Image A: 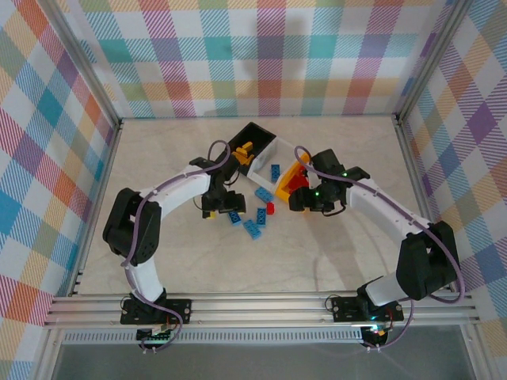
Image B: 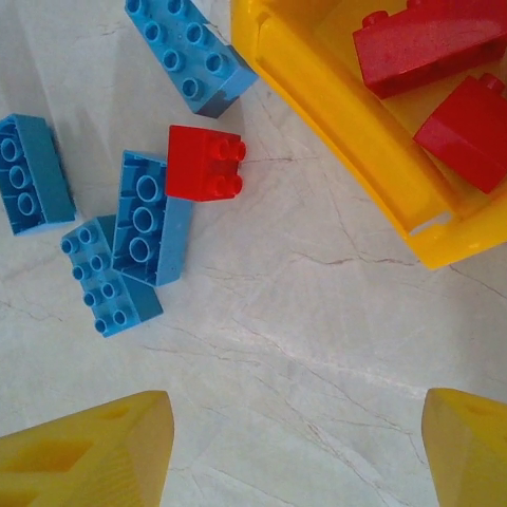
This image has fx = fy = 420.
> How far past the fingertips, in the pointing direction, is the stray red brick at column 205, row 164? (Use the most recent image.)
0.113 meters
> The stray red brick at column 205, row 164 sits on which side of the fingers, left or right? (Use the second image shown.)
left
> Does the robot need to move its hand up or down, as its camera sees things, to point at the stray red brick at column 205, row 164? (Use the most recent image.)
up
